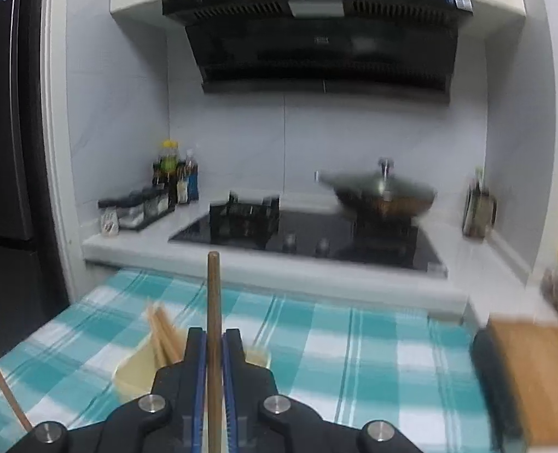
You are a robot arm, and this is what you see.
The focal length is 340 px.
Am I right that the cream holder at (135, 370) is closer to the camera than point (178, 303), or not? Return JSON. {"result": true}
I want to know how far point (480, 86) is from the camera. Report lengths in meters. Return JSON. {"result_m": 1.008}
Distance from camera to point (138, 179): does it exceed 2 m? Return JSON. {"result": false}
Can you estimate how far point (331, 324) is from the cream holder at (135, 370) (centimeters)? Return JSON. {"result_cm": 41.0}
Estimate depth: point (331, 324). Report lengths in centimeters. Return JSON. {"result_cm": 65.3}
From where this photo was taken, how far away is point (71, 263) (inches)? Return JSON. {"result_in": 32.0}
